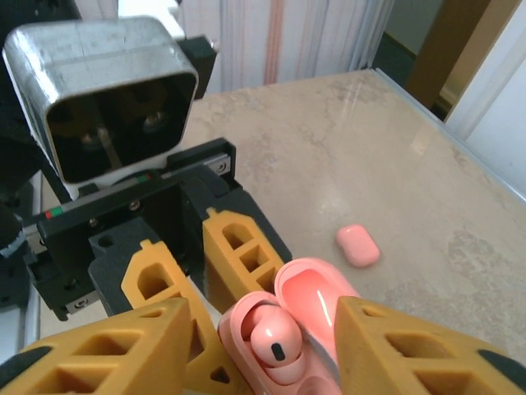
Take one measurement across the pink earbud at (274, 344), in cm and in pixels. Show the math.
True size ~ 1.5 cm
Opposite edges: (257, 356), (299, 328)
Size in the image = sqrt((299 - 257)**2 + (356 - 328)**2) = 50 px
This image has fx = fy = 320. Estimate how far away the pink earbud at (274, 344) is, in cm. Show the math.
Distance = focal length * true size / size in the image = 320 * 1.5 / 50 = 9.6 cm
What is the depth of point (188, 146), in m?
0.561
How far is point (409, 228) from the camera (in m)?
0.479
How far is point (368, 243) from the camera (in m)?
0.432
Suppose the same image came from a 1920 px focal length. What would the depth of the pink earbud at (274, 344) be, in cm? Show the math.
Distance = focal length * true size / size in the image = 1920 * 1.5 / 50 = 57.6 cm
